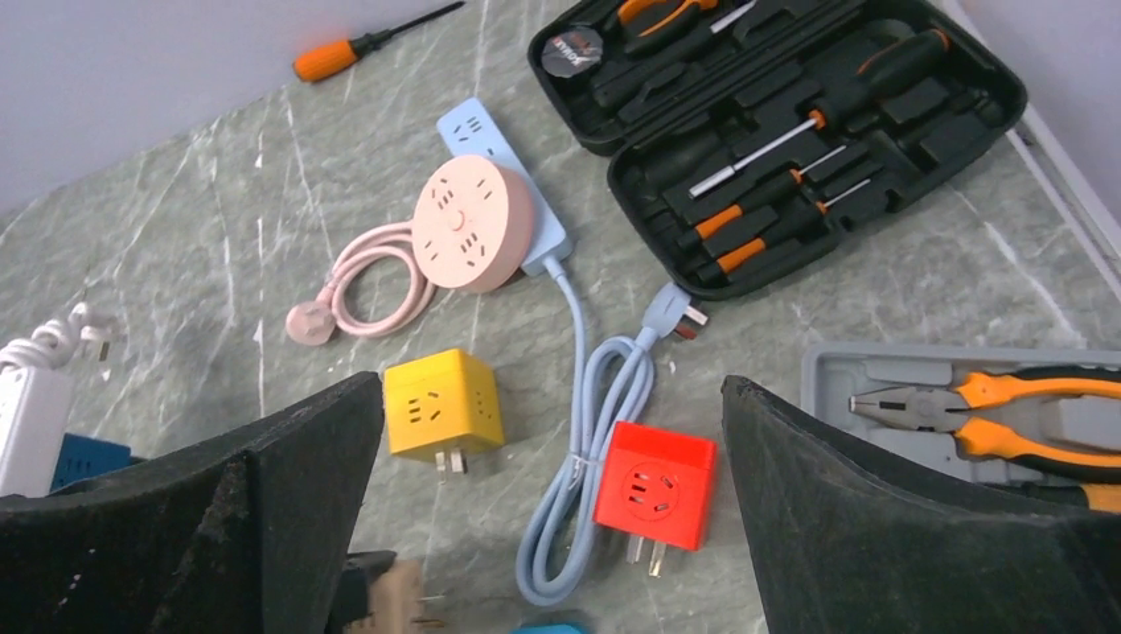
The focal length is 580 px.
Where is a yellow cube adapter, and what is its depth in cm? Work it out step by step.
Location: (442, 388)
Endpoints: (434, 355), (450, 468)
Apparent size = √((450 − 434)² + (468 − 355)²) = 114 px
Actual size ≈ 8.0 cm
Depth = focal length × actual size / apparent size = 580 × 8.0 / 114 = 40.7 cm
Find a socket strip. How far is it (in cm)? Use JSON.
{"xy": [468, 131], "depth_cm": 48.3}
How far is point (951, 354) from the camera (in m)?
0.328
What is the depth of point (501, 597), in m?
0.375
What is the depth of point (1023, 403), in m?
0.313
